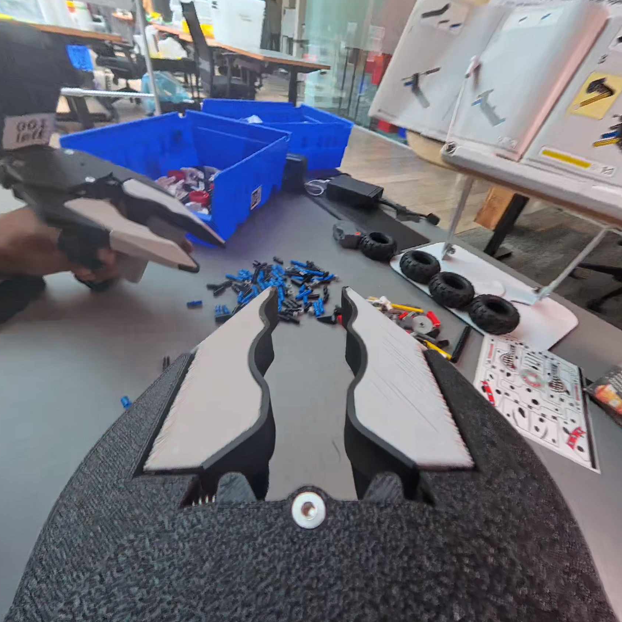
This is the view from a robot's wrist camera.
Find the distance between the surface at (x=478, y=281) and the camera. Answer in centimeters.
roughly 42.6 centimeters
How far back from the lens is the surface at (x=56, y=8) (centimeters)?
roughly 191.0 centimeters
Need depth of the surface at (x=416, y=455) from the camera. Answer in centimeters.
roughly 6.3 centimeters
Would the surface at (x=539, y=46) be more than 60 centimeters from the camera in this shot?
no
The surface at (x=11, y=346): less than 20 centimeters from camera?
no
